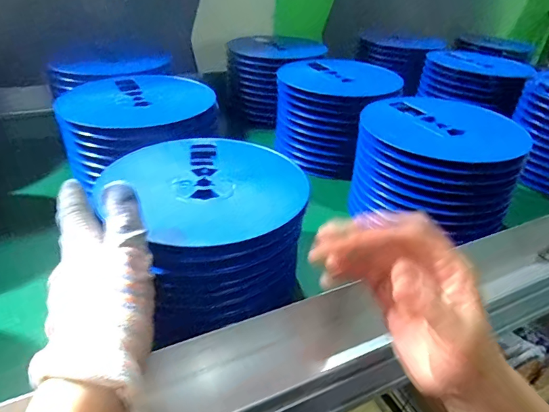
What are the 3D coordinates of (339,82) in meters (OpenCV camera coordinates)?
(0.091, -0.172, 0.599)

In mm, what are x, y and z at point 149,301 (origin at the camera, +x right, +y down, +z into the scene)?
(-76, 58, 260)

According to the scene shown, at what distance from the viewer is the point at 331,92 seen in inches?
22.90

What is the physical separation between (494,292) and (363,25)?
1021mm

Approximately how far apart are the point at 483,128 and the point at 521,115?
5.87 inches

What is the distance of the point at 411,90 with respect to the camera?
855 mm

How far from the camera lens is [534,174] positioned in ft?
1.94

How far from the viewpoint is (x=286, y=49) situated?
732mm

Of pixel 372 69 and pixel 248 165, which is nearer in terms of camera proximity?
pixel 248 165

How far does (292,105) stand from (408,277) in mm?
403

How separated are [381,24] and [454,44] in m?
0.26

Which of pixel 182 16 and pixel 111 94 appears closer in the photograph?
pixel 111 94

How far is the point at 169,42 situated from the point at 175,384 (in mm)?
734

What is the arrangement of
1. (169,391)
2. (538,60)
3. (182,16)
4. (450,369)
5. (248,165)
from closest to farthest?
(450,369), (169,391), (248,165), (182,16), (538,60)

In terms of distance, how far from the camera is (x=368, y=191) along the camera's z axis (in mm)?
479

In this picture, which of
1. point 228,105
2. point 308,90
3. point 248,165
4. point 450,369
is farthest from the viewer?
point 228,105

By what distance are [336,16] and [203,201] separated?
1182 millimetres

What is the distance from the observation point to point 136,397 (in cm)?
23.0

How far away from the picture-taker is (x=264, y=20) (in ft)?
2.95

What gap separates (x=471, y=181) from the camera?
413 millimetres

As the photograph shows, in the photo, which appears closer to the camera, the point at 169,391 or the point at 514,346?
the point at 169,391

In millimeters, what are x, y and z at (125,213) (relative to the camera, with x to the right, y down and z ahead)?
(-94, 5, 271)

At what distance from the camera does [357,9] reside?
1.30 meters
